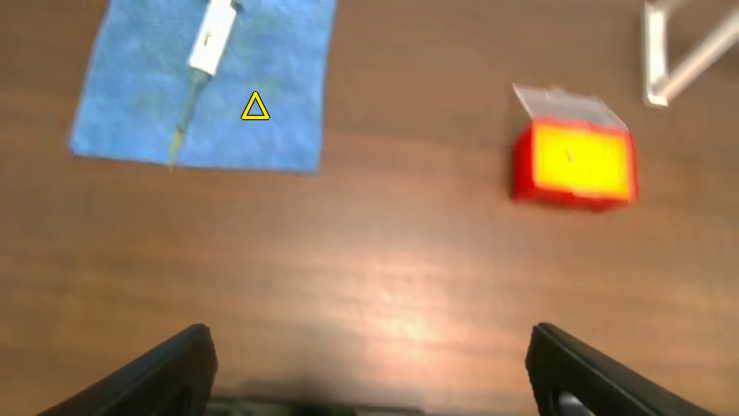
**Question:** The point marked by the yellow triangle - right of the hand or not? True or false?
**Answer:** False.

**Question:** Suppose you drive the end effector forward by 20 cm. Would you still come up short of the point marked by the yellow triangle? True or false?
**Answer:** True.

